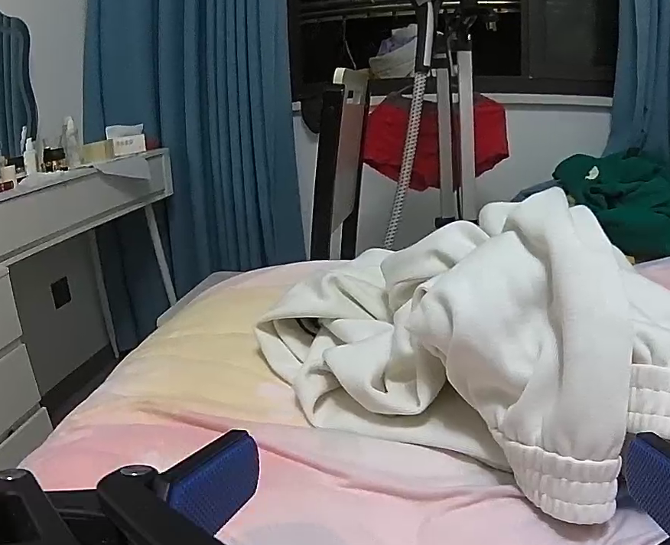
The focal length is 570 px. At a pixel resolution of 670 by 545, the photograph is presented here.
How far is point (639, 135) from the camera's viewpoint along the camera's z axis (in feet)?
5.248

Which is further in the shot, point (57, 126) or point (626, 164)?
point (57, 126)

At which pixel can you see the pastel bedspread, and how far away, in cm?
(362,502), 36.3 cm

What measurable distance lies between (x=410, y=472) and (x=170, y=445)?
19.3cm

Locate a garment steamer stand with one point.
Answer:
[447, 135]

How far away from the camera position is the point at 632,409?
30.0cm

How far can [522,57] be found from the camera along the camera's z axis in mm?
1868

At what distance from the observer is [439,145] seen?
1479 mm

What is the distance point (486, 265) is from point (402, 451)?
153mm

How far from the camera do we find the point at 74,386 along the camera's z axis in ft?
6.537

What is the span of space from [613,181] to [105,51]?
187.9 centimetres

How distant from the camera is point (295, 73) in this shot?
2.082m

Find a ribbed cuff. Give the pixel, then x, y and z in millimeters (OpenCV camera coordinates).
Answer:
[565, 483], at (136, 128, 305)

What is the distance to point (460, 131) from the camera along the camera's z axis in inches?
51.18

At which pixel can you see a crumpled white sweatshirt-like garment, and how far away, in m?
(500,326), 0.350 m

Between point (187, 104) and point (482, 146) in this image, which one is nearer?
point (482, 146)

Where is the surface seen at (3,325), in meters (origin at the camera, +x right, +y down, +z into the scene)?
(-0.798, 0.113, 1.179)

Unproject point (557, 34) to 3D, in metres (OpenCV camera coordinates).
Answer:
(0.767, -0.876, 1.812)

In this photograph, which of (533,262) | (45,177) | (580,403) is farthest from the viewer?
(45,177)

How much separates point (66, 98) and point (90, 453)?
1891mm

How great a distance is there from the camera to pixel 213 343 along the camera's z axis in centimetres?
59.8
